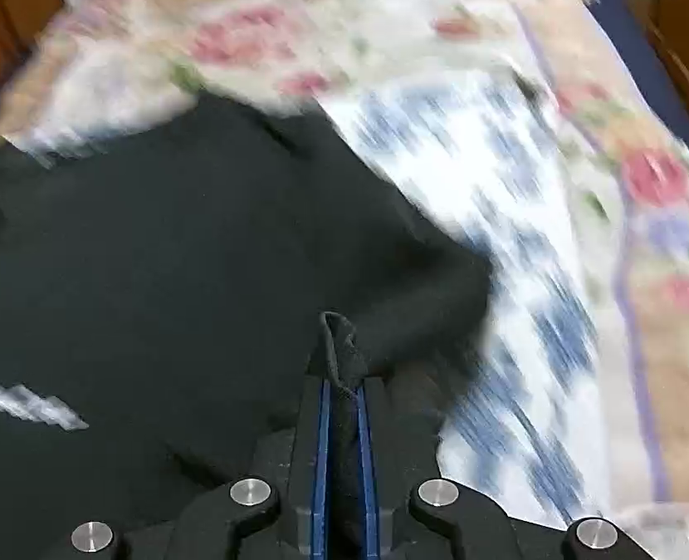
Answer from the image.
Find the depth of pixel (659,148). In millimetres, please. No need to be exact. 545 mm
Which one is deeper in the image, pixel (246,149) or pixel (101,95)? Pixel (101,95)
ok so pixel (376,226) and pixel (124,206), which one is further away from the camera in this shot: Pixel (124,206)
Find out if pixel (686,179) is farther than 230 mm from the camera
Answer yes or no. Yes
